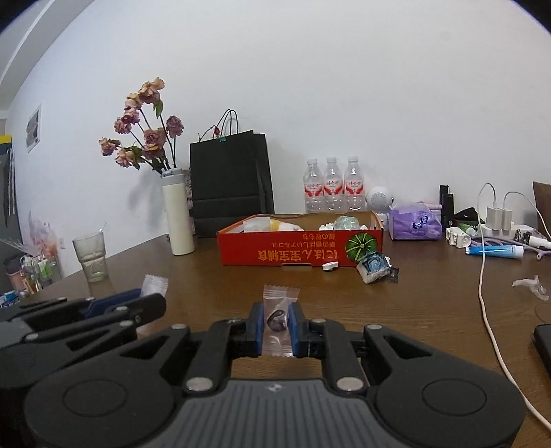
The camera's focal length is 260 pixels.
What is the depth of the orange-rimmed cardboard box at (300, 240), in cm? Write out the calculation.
True span: about 32.2 cm
Opposite edges: (217, 243), (382, 238)
Span in pixels = sqrt((382 - 217)^2 + (243 - 238)^2) = 165 px
Depth = focal length * true span / span in pixels = 260 * 32.2 / 165 = 50.7 cm
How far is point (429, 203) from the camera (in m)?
0.66
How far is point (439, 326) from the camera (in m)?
0.25
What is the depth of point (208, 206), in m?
0.81
